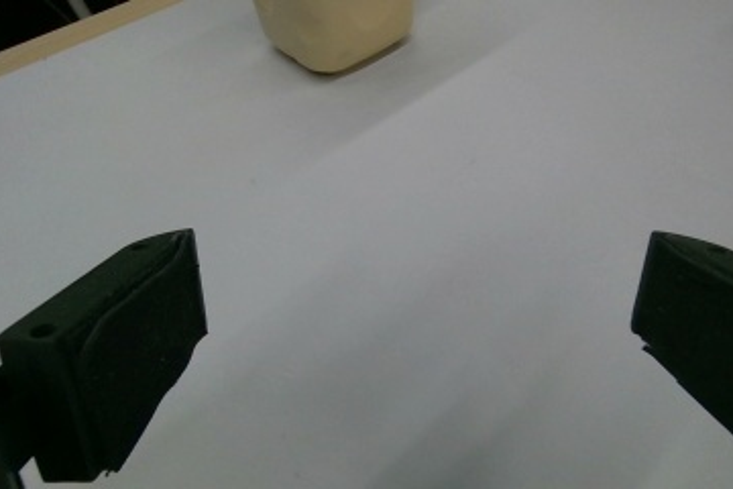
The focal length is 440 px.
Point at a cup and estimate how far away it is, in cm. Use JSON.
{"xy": [336, 31], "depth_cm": 24.9}
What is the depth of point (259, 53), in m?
0.299
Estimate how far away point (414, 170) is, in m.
0.220
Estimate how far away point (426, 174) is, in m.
0.218
